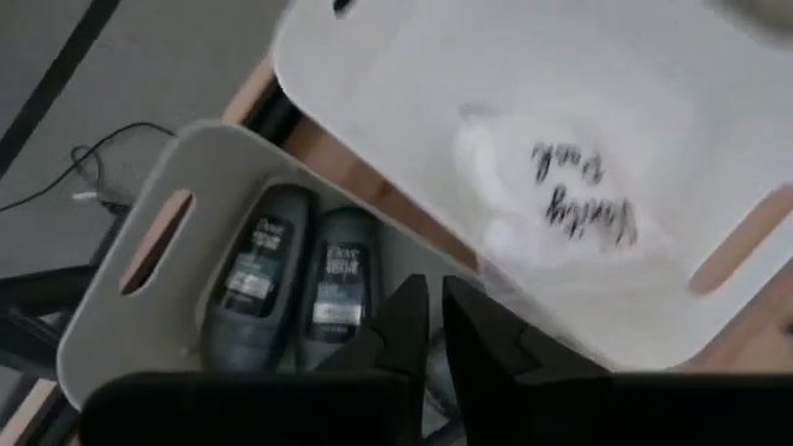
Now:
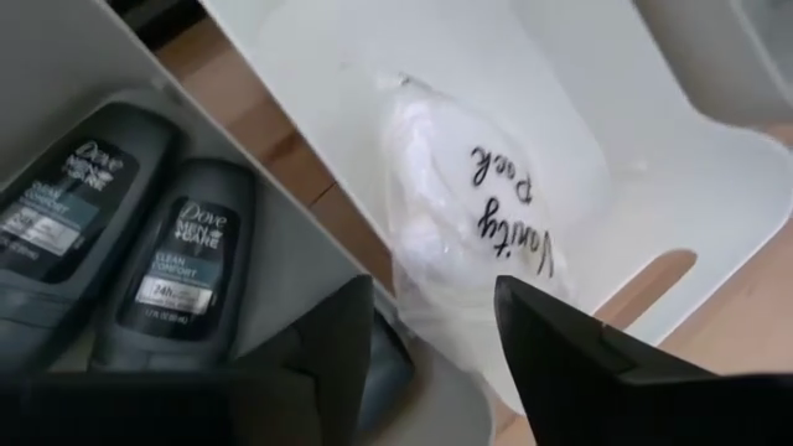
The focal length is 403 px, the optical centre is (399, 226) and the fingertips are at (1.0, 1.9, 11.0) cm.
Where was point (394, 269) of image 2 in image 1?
[480, 264]
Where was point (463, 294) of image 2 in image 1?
[545, 273]
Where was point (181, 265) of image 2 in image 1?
[336, 291]
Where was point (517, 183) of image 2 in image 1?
[583, 167]
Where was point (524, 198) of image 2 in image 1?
[593, 177]
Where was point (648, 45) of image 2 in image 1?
out of view
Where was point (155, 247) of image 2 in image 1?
[316, 281]
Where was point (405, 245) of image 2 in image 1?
[486, 244]
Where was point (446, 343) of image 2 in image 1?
[536, 316]
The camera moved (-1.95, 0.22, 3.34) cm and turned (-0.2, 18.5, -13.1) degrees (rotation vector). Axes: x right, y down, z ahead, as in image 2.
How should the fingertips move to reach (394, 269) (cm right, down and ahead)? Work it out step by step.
Same point in image 1: (480, 264)
Lens distortion: small
Corrected for the turn = (480, 264) rotated by (0.2, -18.5, 13.1) degrees = (339, 265)
Disparity in x = 339 - 394 = -55 px
Pixels from centre = 339 - 399 = -60 px
Depth = (focal length × move right - pixels from centre × move ahead) / disparity = (403 × (-1.95) - (-60) × 3.34) / (-55) = (-785.85 - (-200.4)) / (-55) = -585.45 / (-55) = 10.6 cm
Right of the camera = (x - centre x) × depth / focal length = (394 - 399) × 10.6 / 403 = -0.1 cm
Down from the camera = (y - centre y) × depth / focal length = (269 - 226) × 10.6 / 403 = 1.1 cm
Offset = (right, down, depth) - fingertips = (-0.1, 1.1, 10.6) - (1.0, 1.9, 11.0) = (-1.1, -0.8, -0.4) cm
Would the fingertips close on that exact spot? yes
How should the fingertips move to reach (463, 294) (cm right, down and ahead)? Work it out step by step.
Same point in image 1: (545, 273)
Lens distortion: small
Corrected for the turn = (545, 273) rotated by (0.2, -18.5, 13.1) degrees = (397, 285)
Disparity in x = 397 - 463 = -66 px
Pixels from centre = 397 - 399 = -2 px
Depth = (focal length × move right - pixels from centre × move ahead) / disparity = (403 × (-1.95) - (-2) × 3.34) / (-66) = (-785.85 - (-6.68)) / (-66) = -779.17 / (-66) = 11.8 cm
Right of the camera = (x - centre x) × depth / focal length = (463 - 399) × 11.8 / 403 = 1.9 cm
Down from the camera = (y - centre y) × depth / focal length = (294 - 226) × 11.8 / 403 = 2.0 cm
Offset = (right, down, depth) - fingertips = (1.9, 2.0, 11.8) - (1.0, 1.9, 11.0) = (0.9, 0.1, 0.8) cm
Would the fingertips close on that exact spot? maybe
